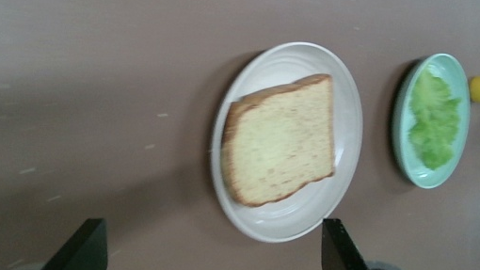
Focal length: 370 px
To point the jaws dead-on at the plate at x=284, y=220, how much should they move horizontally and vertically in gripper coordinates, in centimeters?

Shift 5.8 centimeters right and 9.5 centimeters down.

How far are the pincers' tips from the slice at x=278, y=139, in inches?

7.7 inches from the fingertips.

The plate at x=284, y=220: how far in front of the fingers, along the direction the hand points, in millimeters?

209 millimeters along the approach axis.

